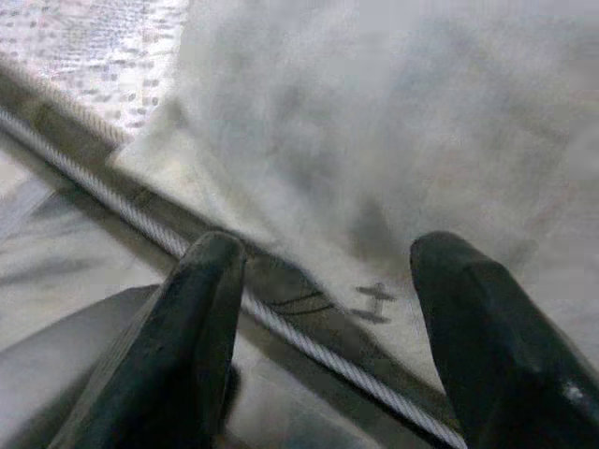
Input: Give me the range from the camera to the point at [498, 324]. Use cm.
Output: It's roughly 6.2 centimetres from the lens.
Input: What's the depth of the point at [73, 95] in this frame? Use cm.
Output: The depth is 29.3 centimetres.
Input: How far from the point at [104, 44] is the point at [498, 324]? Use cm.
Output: Just about 35.4 centimetres.
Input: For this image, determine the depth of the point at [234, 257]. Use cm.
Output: It's about 8.6 centimetres away.
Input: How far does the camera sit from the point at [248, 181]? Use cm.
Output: Looks like 20.3 centimetres.
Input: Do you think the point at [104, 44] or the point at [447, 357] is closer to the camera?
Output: The point at [447, 357] is closest.
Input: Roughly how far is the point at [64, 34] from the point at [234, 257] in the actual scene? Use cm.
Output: Roughly 34.2 centimetres.
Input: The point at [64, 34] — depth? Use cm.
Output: Estimated at 32.1 centimetres.
